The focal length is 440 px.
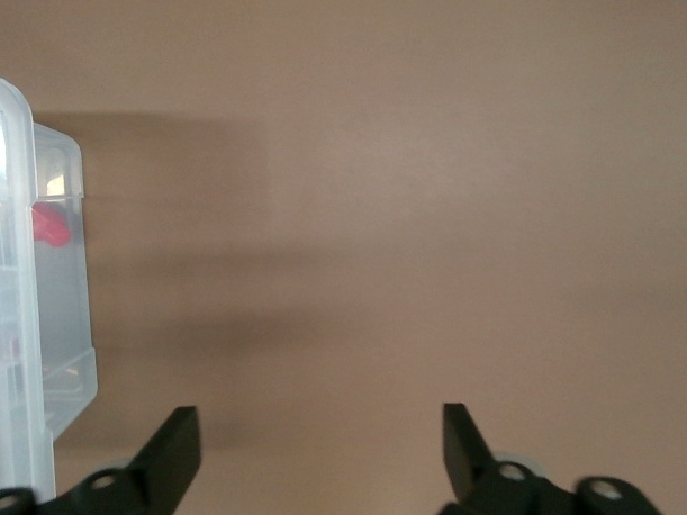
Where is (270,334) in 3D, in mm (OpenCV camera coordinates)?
(-93, 98, 555)

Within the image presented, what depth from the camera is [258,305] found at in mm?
549

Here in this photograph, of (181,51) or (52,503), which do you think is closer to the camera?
(52,503)

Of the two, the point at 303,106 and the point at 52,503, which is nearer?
the point at 52,503

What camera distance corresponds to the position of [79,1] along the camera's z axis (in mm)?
486

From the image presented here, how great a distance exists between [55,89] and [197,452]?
20.24 inches

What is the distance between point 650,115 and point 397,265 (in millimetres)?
363

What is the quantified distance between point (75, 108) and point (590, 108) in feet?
2.01

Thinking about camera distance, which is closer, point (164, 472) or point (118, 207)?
point (164, 472)

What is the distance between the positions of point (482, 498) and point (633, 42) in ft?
2.00

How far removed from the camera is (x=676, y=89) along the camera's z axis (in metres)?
0.52

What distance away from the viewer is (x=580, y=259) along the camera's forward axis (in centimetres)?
54.8

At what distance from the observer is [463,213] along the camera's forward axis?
53.9 centimetres

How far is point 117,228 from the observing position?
528 mm

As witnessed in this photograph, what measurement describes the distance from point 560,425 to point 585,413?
1.45 inches

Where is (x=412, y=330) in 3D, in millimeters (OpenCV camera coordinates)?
(88, 93, 559)

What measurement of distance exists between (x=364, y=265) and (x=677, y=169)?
410 millimetres

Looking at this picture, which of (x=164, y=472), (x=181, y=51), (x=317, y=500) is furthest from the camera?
(x=317, y=500)

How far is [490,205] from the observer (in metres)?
0.54

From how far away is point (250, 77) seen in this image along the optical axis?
0.51 meters

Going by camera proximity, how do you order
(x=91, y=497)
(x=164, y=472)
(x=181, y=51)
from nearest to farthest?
1. (x=91, y=497)
2. (x=164, y=472)
3. (x=181, y=51)

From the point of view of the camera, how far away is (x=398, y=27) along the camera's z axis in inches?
19.91

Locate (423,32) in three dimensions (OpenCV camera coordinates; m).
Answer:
(0.094, -0.266, 0.507)
